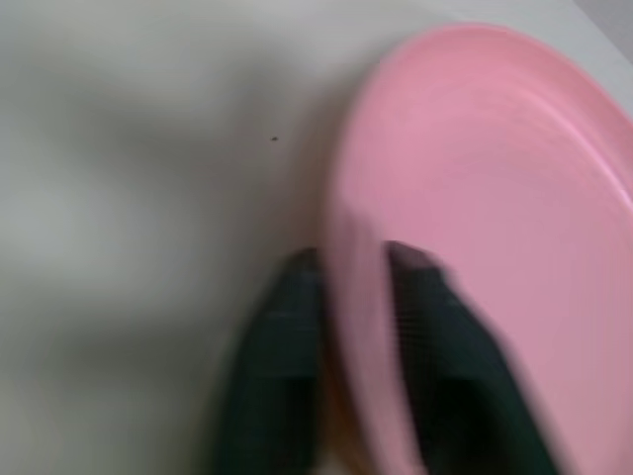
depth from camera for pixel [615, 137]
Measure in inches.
7.8in.
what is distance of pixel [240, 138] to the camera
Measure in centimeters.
11.4cm.
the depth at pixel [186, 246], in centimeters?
9.7cm.
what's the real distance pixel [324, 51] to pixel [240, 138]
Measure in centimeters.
5.0cm.
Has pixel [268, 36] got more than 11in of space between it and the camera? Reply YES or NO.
NO.
